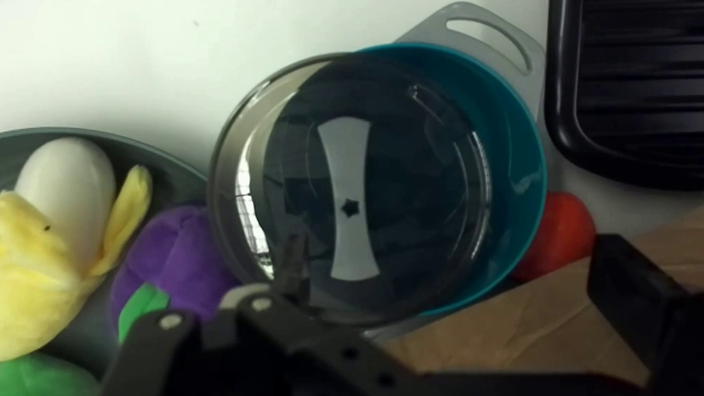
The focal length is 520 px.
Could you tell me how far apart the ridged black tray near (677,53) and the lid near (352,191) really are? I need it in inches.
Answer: Close to 8.0 inches.
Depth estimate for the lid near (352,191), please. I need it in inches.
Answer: The depth is 7.5 inches.
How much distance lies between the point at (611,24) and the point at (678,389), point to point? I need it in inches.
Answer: Just about 9.3 inches.
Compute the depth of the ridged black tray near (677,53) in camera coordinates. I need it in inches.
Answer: I'd say 10.7 inches.
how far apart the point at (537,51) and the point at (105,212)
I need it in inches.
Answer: Looks like 8.2 inches.
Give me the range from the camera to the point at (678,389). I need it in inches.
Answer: About 3.3 inches.
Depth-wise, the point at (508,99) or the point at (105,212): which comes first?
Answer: It looks like the point at (508,99) is nearer.
